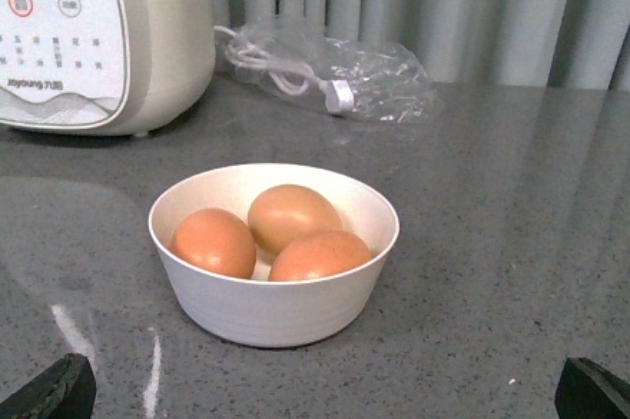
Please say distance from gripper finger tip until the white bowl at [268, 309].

5.3 inches.

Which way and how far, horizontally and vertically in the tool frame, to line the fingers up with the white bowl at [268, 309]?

Left: 0.3 inches, down: 2.8 inches.

